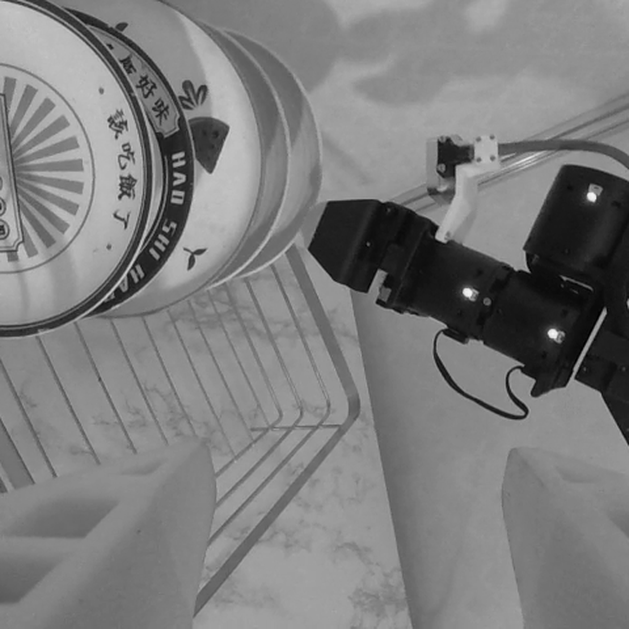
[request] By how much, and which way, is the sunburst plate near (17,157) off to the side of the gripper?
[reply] left 19.0 centimeters
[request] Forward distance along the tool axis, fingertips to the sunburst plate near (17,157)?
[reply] 21.1 centimeters
